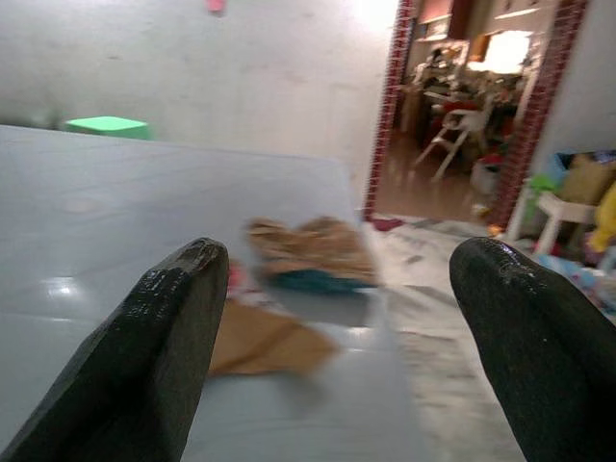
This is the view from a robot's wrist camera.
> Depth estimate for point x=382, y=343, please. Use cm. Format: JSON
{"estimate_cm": 32.0}
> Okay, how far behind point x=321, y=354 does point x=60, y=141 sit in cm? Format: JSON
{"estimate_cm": 55.0}
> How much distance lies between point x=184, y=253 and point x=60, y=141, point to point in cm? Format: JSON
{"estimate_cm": 93.0}
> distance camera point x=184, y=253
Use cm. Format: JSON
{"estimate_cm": 8.7}
